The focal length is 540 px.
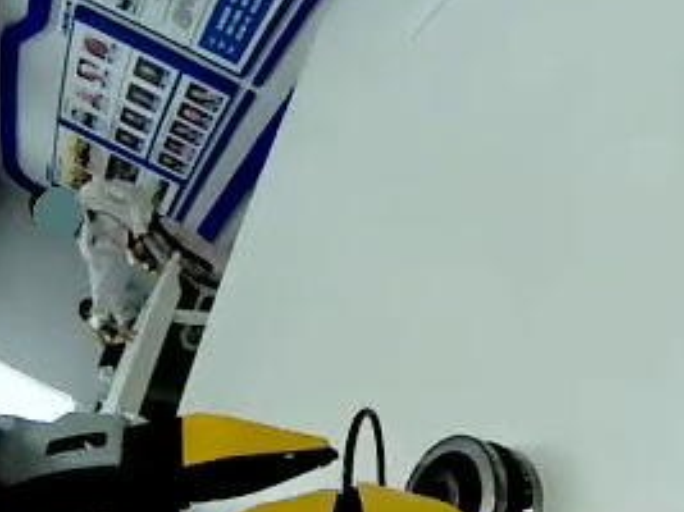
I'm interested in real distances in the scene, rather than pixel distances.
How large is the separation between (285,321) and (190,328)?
1762 mm

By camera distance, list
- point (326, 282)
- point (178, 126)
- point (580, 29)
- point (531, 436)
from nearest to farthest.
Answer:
point (531, 436)
point (580, 29)
point (326, 282)
point (178, 126)

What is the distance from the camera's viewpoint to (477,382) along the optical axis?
0.180m

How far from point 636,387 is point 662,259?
0.035m

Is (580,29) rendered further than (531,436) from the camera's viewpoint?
Yes

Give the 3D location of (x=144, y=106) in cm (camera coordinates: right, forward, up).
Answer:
(-120.8, 306.9, 90.7)

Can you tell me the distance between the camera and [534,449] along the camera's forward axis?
0.142 metres

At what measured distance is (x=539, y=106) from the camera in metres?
0.218

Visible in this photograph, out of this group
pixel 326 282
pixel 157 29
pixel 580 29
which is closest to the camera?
pixel 580 29

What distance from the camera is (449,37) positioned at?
1.168ft

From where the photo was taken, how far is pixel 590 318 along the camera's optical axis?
145 millimetres

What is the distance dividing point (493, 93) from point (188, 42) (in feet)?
8.984

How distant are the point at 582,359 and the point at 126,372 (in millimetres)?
1975

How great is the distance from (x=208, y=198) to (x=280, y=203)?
3.263 metres

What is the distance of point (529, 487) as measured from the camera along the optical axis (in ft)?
0.426

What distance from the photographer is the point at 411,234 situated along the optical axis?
27.7cm

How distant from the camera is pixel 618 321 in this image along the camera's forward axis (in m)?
0.135

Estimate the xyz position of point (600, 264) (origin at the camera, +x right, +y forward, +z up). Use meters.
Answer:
(0.078, 0.150, -0.003)

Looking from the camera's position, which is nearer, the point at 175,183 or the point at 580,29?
the point at 580,29

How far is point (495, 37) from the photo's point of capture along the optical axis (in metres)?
0.288

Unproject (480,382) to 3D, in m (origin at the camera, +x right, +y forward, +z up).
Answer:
(0.047, 0.179, -0.044)

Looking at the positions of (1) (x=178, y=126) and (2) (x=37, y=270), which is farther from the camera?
(2) (x=37, y=270)

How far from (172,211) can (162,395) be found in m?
2.197
